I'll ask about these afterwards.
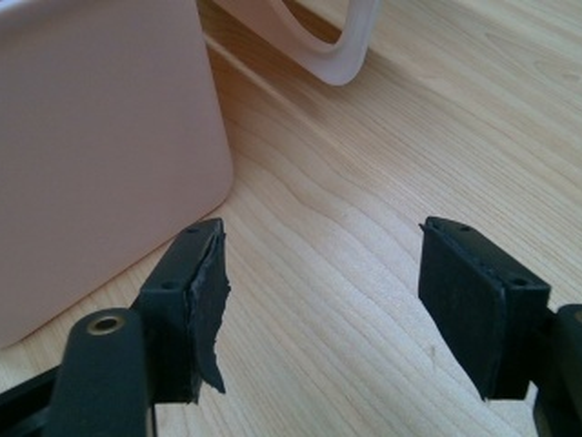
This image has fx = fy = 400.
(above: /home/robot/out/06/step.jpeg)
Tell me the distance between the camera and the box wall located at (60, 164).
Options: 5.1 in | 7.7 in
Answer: 5.1 in
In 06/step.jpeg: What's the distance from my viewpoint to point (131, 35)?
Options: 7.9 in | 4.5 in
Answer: 4.5 in
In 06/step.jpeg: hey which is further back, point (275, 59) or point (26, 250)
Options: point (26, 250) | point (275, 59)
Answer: point (275, 59)
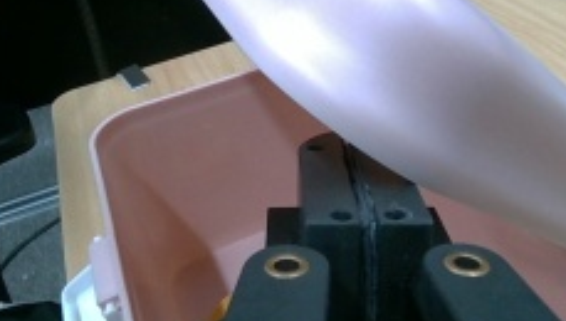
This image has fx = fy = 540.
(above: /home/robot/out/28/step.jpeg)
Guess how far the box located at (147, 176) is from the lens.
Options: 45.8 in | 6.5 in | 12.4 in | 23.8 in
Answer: 12.4 in
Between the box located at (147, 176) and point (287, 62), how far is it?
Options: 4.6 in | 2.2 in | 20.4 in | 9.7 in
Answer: 9.7 in
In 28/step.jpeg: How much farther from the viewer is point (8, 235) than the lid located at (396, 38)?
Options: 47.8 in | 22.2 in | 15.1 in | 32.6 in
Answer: 47.8 in
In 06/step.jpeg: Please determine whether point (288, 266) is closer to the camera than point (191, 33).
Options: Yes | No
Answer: No
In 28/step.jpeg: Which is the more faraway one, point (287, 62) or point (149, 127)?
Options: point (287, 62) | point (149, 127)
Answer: point (149, 127)
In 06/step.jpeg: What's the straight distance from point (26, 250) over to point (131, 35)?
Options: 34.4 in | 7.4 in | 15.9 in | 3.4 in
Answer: 3.4 in
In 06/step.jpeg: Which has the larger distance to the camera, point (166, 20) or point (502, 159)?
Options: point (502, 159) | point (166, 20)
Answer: point (502, 159)
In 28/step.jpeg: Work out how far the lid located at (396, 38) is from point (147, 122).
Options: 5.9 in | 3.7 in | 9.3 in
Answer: 9.3 in
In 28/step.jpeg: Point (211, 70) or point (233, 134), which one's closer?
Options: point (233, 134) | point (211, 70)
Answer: point (233, 134)
